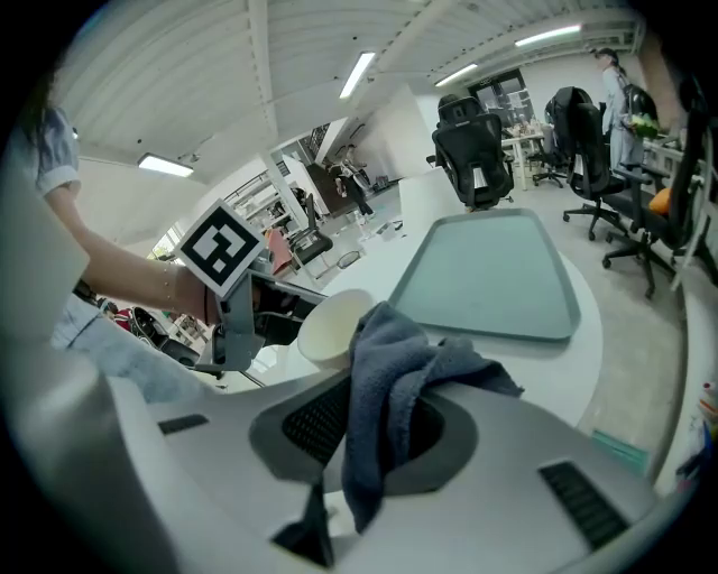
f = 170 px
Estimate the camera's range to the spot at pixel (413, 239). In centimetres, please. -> About 42.5 centimetres
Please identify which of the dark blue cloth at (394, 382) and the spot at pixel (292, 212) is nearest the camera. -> The dark blue cloth at (394, 382)
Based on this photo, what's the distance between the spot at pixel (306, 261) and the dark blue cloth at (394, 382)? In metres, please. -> About 1.763 metres
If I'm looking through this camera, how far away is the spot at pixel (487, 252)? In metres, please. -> About 0.253 metres
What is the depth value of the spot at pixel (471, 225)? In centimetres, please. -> About 34.0 centimetres
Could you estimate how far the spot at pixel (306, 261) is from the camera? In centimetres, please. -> About 170.3 centimetres
